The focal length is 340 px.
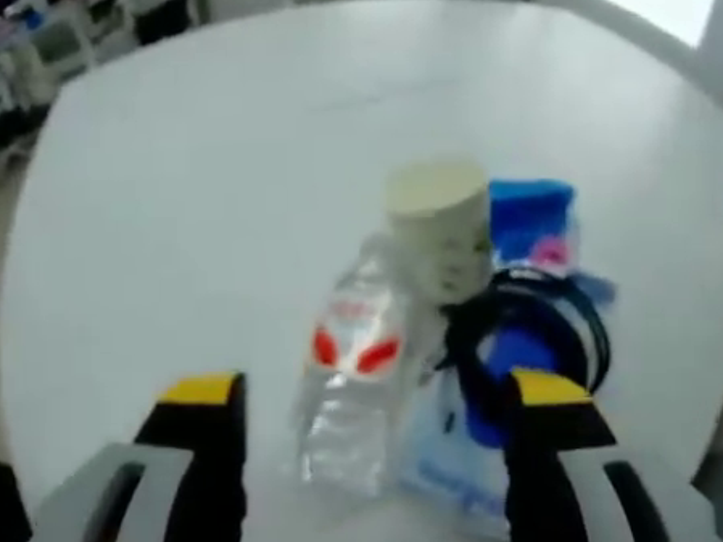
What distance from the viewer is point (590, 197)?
325mm

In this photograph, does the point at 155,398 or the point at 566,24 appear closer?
the point at 155,398

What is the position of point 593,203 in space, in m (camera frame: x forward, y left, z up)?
(0.319, -0.263, 0.070)

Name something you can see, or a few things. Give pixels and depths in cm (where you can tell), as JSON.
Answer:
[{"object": "upright paper cup", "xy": [440, 230], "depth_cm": 17.2}, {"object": "clear crinkly bottle", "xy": [350, 372]}]

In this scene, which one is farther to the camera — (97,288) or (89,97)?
(89,97)

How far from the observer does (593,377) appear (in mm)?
199

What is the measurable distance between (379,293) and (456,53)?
58.3cm

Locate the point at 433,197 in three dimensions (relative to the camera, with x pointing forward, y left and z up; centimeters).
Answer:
(17.4, -3.8, 3.8)

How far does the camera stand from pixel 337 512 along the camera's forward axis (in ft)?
0.543

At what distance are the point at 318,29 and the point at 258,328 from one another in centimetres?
66.7

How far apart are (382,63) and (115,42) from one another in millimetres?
2120

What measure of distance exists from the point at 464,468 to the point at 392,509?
4.9 centimetres

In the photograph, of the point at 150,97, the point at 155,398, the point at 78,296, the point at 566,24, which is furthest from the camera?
the point at 566,24

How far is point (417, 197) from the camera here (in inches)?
7.02

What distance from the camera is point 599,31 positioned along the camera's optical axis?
3.579ft

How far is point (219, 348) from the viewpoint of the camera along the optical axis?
0.724ft

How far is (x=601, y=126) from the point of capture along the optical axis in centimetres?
43.2

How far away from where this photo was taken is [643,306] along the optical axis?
244 millimetres
